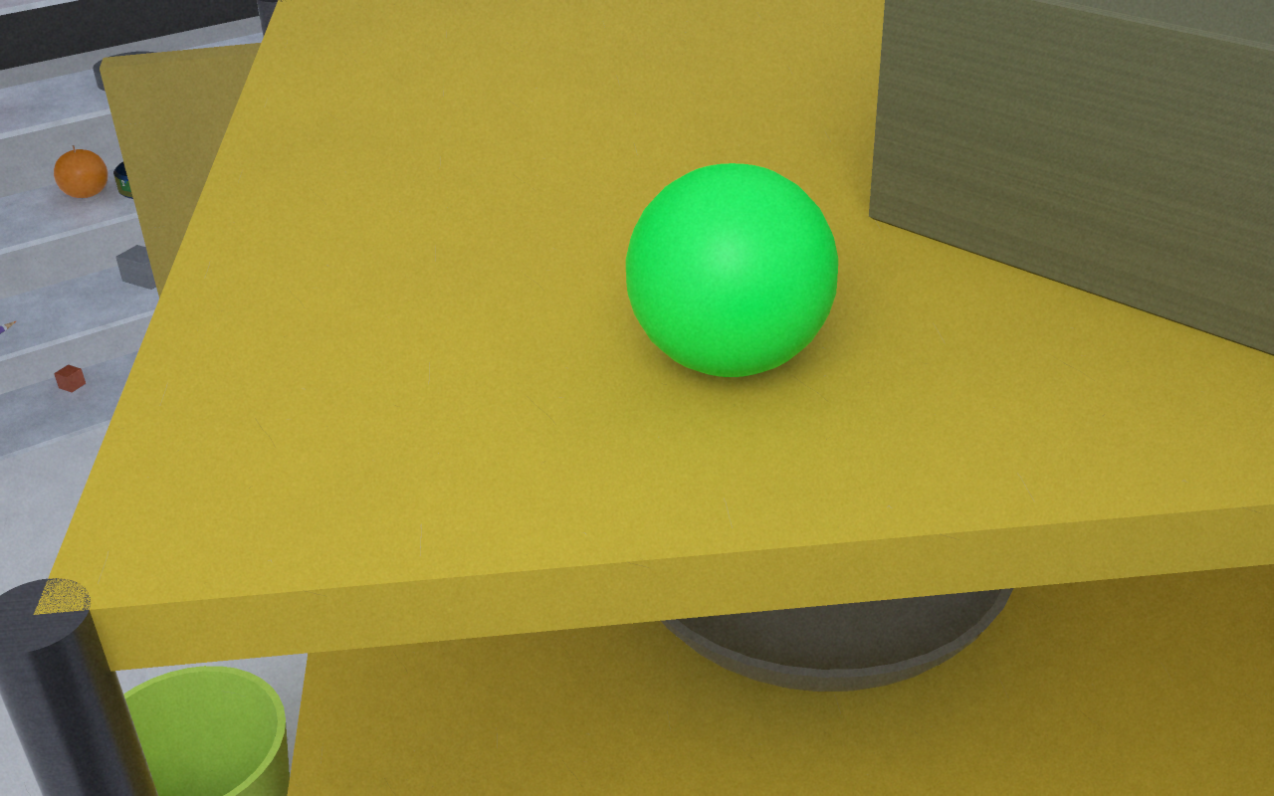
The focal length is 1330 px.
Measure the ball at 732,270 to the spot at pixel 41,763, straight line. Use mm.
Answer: 139 mm
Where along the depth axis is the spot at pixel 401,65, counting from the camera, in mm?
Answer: 407 mm
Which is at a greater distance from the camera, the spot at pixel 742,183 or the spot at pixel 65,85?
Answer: the spot at pixel 65,85
